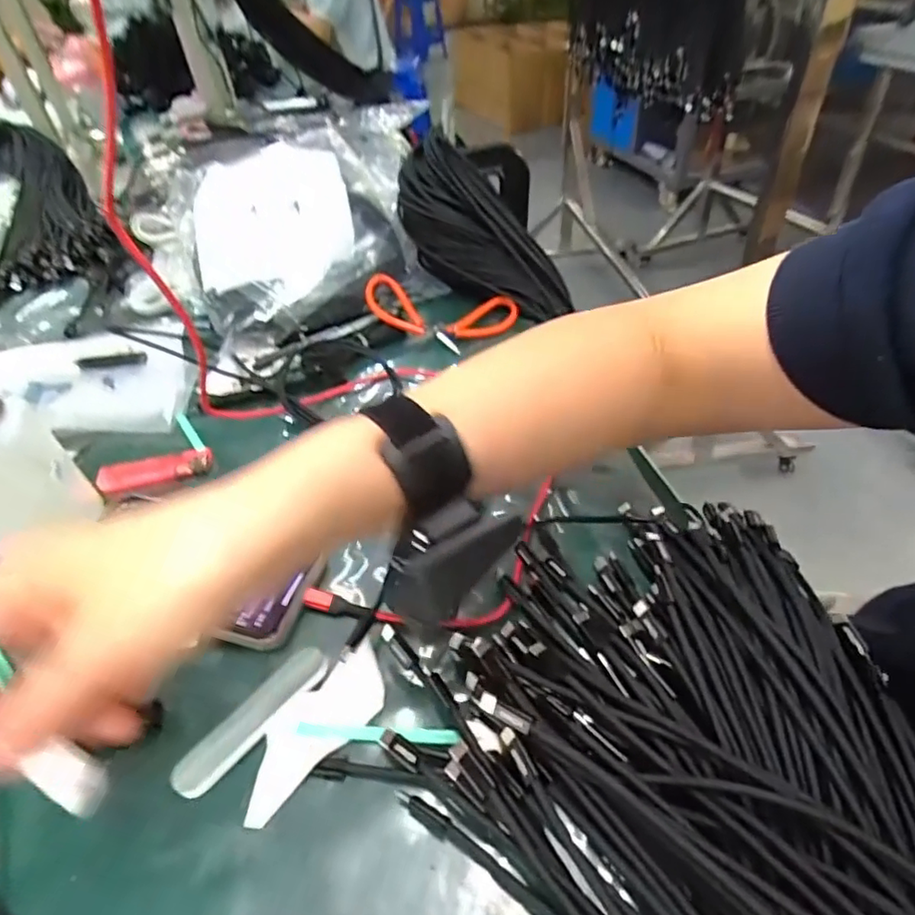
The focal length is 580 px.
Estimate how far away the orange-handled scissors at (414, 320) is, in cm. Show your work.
Opposite edges: (364, 296), (515, 325)
Physical size parallel to the image plane ≈ 14.5 cm
Size in pixels = sqrt((515 - 364)^2 + (325 - 296)^2) = 154 px
Depth = focal length * physical size / size in pixels = 580 * 14.5 / 154 = 54.6 cm
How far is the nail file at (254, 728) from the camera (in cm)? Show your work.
Opposite edges: (176, 793), (322, 651)
Physical size parallel to the image plane ≈ 10.3 cm
Size in pixels = sqrt((322 - 176)^2 + (793 - 651)^2) = 204 px
Depth = focal length * physical size / size in pixels = 580 * 10.3 / 204 = 29.3 cm
